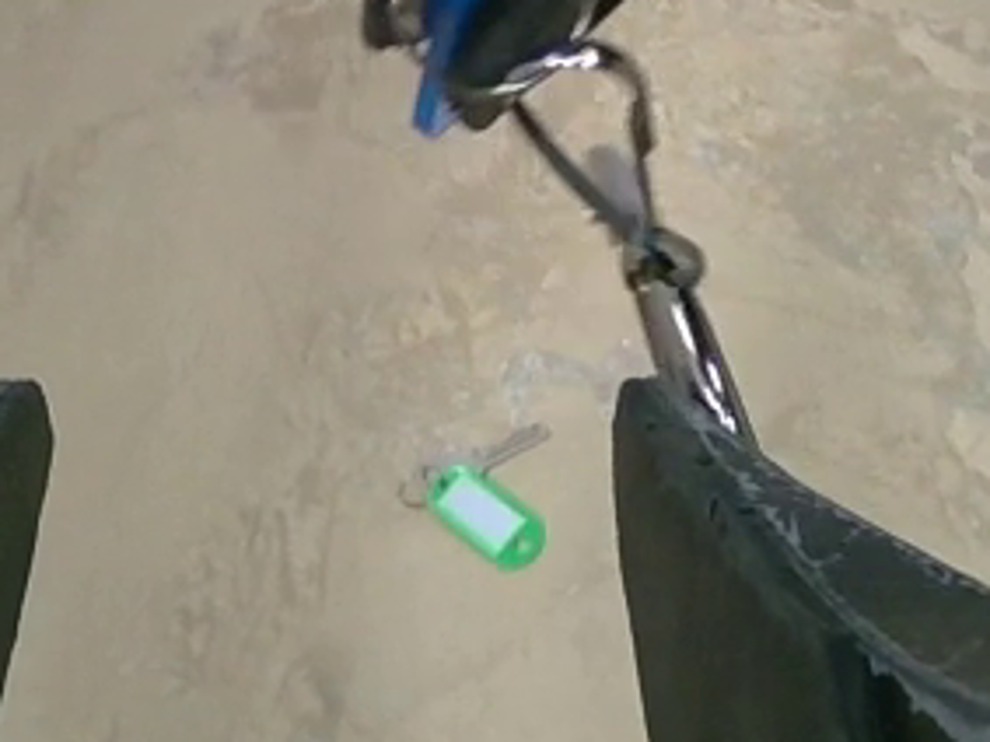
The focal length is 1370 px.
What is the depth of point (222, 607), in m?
0.506
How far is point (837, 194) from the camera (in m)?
0.536
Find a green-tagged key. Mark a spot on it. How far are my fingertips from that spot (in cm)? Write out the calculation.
Where the fingertips would meet: pixel (327, 412), depth ≈ 14.8 cm
Green-tagged key: pixel (481, 512), depth ≈ 49.3 cm
Forward = object depth - fingertip depth = 49.3 - 14.8 = 34.5 cm
Right of the fingertips ≈ 3.7 cm
Down from the fingertips ≈ 9.4 cm
Total distance = sqrt(forward^2 + right^2 + down^2) = sqrt(34.5^2 + 3.7^2 + 9.4^2) = 35.9 cm
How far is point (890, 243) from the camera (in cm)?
51.5
